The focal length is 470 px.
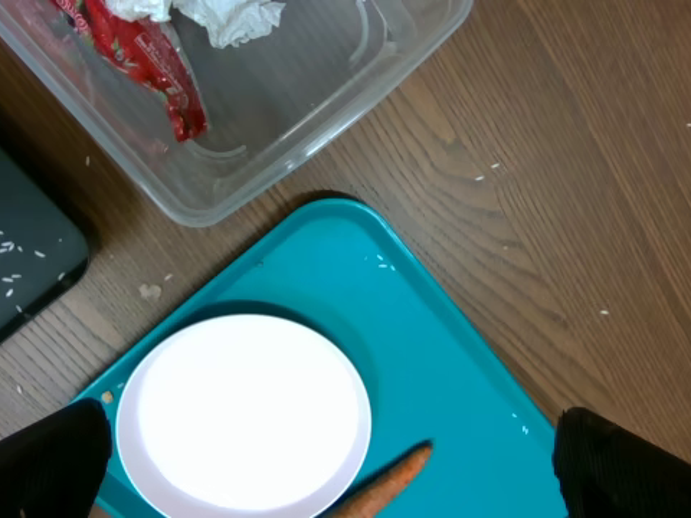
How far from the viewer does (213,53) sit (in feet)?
0.986

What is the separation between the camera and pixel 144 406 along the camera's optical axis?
0.339 meters

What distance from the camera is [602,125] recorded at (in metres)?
0.359

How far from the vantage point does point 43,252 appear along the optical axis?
311 millimetres

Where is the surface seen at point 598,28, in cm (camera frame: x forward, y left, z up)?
(34.2, -18.3, 16.8)

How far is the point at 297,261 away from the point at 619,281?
269 millimetres

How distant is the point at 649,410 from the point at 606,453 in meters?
0.432

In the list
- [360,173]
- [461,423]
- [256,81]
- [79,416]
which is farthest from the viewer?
[461,423]

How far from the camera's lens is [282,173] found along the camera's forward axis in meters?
0.224

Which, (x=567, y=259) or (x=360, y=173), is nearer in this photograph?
(x=360, y=173)

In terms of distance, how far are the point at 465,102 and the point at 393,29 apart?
7.3 cm

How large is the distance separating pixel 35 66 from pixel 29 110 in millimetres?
117

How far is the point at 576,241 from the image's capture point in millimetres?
378

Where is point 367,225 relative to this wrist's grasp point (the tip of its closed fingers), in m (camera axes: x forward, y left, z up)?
(0.243, -0.019, 0.058)

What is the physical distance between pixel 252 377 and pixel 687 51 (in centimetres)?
41.0

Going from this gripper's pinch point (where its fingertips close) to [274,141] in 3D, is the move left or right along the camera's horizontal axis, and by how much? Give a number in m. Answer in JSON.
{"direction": "left", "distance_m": 0.046}

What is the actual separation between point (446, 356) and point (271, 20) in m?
0.273

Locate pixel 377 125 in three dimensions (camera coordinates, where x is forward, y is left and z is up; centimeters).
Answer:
(33.2, -2.3, 9.4)

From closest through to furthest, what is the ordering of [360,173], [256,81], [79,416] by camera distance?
[79,416], [256,81], [360,173]

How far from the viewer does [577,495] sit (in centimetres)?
8.8

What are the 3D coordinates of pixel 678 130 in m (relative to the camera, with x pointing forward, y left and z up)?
(0.370, -0.261, 0.101)

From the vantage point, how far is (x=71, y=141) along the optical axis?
0.301 metres

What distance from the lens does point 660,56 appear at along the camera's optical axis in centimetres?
35.4

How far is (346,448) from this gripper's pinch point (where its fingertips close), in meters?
0.297

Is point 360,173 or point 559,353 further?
point 559,353

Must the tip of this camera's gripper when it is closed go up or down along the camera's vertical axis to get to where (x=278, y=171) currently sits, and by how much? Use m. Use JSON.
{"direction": "up", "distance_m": 0.076}

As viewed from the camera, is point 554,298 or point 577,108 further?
point 554,298
